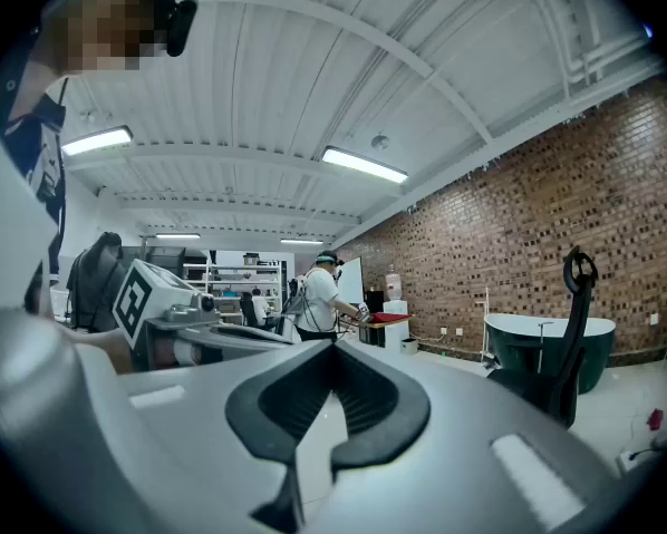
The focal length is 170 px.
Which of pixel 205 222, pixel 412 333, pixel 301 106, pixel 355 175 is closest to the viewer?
pixel 301 106

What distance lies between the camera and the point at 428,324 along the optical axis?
2.272 metres

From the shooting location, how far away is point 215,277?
4.135m

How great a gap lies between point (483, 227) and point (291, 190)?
2881mm

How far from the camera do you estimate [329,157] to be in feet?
4.975

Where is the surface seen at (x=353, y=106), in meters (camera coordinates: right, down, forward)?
(0.189, -1.581, 1.253)

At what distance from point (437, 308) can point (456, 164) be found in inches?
79.88

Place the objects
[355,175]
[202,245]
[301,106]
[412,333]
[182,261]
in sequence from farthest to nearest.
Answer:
[202,245] → [412,333] → [355,175] → [182,261] → [301,106]

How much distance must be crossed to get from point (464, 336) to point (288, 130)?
128.19 inches

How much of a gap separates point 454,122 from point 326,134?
5.002ft

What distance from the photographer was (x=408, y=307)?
264.4cm

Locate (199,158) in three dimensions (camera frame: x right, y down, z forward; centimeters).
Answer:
(-159.8, -125.9, 145.2)

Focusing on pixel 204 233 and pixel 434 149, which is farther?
pixel 204 233

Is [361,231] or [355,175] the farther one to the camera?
[361,231]

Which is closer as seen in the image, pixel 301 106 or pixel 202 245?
pixel 301 106

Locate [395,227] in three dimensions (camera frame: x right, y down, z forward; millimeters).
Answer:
(1132, -710, 2914)

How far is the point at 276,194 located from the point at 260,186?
33.0cm

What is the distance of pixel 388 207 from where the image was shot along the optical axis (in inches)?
119.50

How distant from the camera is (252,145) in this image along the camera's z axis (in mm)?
1623

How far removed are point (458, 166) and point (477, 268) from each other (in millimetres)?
1359

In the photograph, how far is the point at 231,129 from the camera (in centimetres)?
134.8

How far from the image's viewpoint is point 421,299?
242.2cm

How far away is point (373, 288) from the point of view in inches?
138.89
